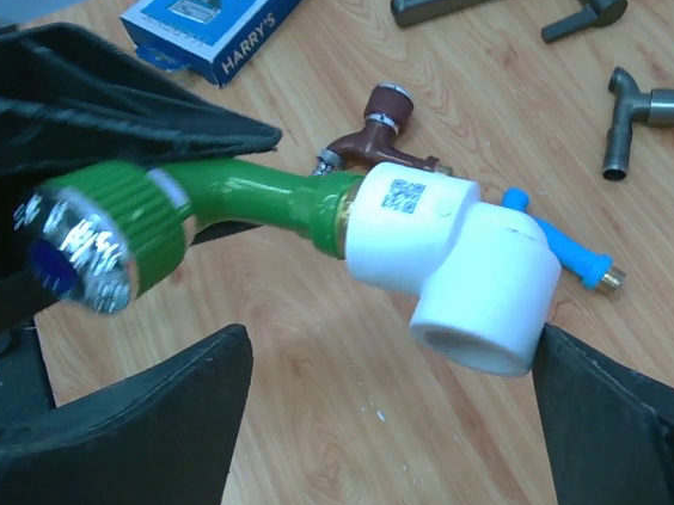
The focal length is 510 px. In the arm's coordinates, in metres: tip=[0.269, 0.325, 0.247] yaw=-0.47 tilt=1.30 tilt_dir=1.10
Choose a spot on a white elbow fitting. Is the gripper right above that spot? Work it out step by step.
White elbow fitting: at (454, 263)
Spot straight below the gripper: (392, 438)
Gap right in the image ≈ 0.023 m
Gap up in the image ≈ 0.014 m
Image right, in the arm's axes = (cos(yaw), sin(yaw)) = (cos(-0.47), sin(-0.47)) = (0.892, -0.453)
Image up, in the arm's axes = (-sin(yaw), cos(yaw)) = (0.453, 0.892)
Move = gap right × image right + gap up × image up = 0.023 × (0.892, -0.453) + 0.014 × (0.453, 0.892) = (0.027, 0.002) m
Target = tip + move = (0.269, 0.325) + (0.027, 0.002) = (0.296, 0.327) m
Distance to move = √(0.027² + 0.002²) = 0.027 m
Lined up (within 0.02 m)? 0.027 ≥ 0.02, so no
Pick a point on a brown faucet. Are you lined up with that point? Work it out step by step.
Brown faucet: at (378, 127)
Spot straight below the gripper: (392, 438)
Gap right in the image ≈ -0.009 m
Gap up in the image ≈ 0.241 m
Image right, in the arm's axes = (cos(yaw), sin(yaw)) = (cos(-0.47), sin(-0.47)) = (0.892, -0.453)
Image up, in the arm's axes = (-sin(yaw), cos(yaw)) = (0.453, 0.892)
Move = gap right × image right + gap up × image up = -0.009 × (0.892, -0.453) + 0.241 × (0.453, 0.892) = (0.101, 0.219) m
Target = tip + move = (0.269, 0.325) + (0.101, 0.219) = (0.370, 0.544) m
Distance to move = √(0.101² + 0.219²) = 0.241 m
Lined up (within 0.02 m)? 0.241 ≥ 0.02, so no
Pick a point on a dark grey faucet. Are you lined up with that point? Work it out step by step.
Dark grey faucet: at (653, 108)
Spot straight below the gripper: (392, 438)
Gap right in the image ≈ 0.215 m
Gap up in the image ≈ 0.250 m
Image right, in the arm's axes = (cos(yaw), sin(yaw)) = (cos(-0.47), sin(-0.47)) = (0.892, -0.453)
Image up, in the arm's axes = (-sin(yaw), cos(yaw)) = (0.453, 0.892)
Move = gap right × image right + gap up × image up = 0.215 × (0.892, -0.453) + 0.250 × (0.453, 0.892) = (0.305, 0.126) m
Target = tip + move = (0.269, 0.325) + (0.305, 0.126) = (0.574, 0.451) m
Distance to move = √(0.305² + 0.126²) = 0.330 m
Lined up (within 0.02 m)? 0.330 ≥ 0.02, so no
